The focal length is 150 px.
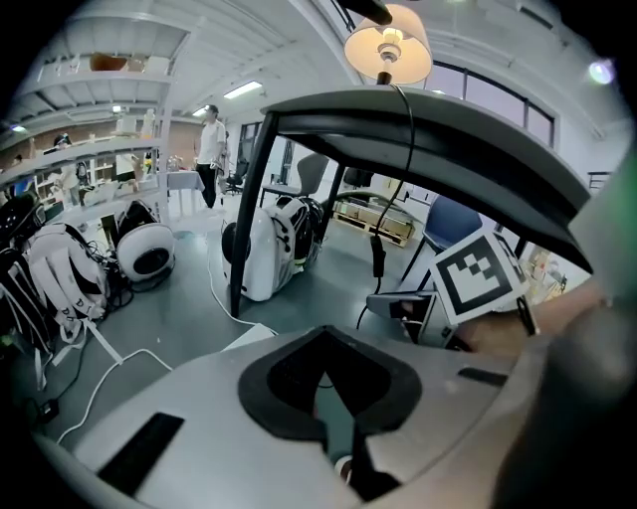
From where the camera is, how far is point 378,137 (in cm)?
22.2

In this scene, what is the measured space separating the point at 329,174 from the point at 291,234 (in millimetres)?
2679

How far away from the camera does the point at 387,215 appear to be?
2.02 meters

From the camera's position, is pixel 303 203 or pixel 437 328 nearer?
pixel 437 328

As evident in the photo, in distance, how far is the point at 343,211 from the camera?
2250 mm

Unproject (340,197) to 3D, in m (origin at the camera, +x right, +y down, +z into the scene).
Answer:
(0.314, -0.882, 2.288)

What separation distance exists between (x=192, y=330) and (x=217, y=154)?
2570 mm

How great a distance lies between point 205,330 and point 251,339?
19.9 cm

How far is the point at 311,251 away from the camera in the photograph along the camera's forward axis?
913mm

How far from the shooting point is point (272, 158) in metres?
3.96

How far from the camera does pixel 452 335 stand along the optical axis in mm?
97

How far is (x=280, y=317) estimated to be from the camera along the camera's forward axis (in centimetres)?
62.3

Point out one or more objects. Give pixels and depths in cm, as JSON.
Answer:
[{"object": "bench", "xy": [428, 140], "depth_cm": 18.2}]

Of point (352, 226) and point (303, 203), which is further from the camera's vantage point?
point (352, 226)

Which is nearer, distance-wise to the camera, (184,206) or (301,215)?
(301,215)

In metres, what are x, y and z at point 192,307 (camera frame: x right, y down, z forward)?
(-0.578, 0.247, 0.538)

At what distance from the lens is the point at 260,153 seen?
1.079ft
